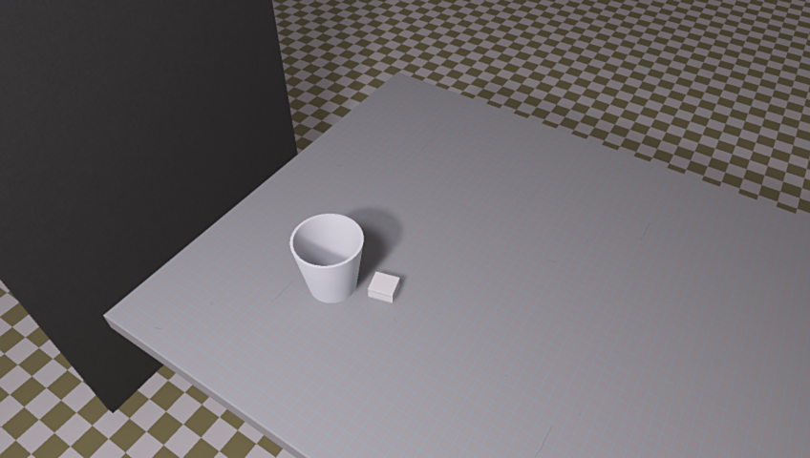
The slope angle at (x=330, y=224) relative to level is 81 deg.
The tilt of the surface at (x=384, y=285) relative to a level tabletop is 0 deg.
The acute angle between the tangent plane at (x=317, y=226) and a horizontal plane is 81 deg.
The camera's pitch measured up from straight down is 43 deg.
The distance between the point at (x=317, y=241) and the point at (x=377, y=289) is 10 cm.
